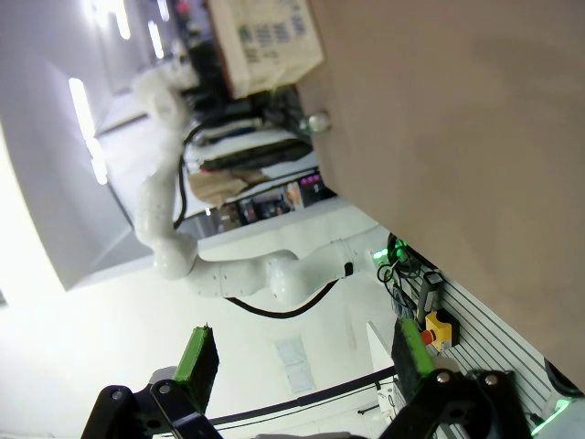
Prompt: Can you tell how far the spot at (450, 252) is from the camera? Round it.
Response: 16 inches

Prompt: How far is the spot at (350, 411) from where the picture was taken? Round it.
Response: 80 inches

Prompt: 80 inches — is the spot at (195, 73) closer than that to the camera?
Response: Yes

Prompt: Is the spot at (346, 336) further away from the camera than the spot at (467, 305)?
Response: Yes

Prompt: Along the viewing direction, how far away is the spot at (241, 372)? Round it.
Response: 70 inches

